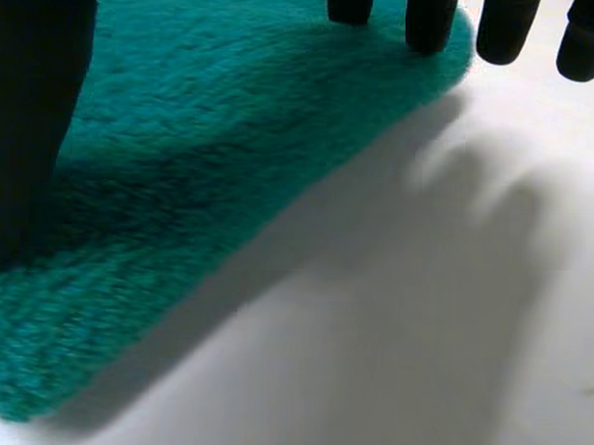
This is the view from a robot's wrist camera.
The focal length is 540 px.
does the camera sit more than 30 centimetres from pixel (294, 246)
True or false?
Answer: false
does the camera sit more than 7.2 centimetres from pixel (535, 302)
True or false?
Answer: true
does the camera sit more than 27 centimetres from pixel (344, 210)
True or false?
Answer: false
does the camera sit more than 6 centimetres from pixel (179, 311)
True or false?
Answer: true
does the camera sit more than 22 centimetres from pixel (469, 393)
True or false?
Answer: false
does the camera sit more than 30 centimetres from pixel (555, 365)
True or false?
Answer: false
